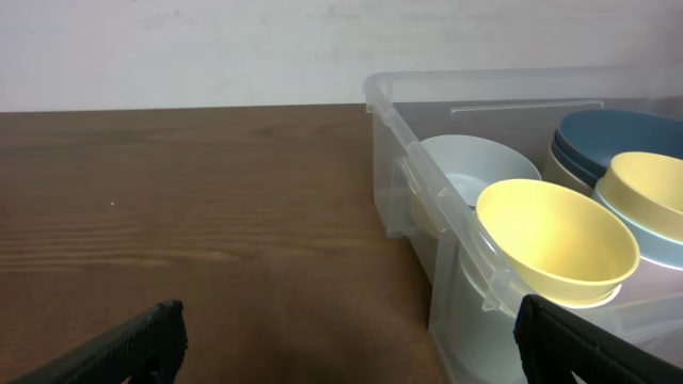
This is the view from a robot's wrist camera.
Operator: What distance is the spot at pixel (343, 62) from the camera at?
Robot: 22.5 in
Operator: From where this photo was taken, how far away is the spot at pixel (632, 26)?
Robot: 23.7 in
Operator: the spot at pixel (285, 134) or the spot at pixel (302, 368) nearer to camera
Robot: the spot at pixel (302, 368)
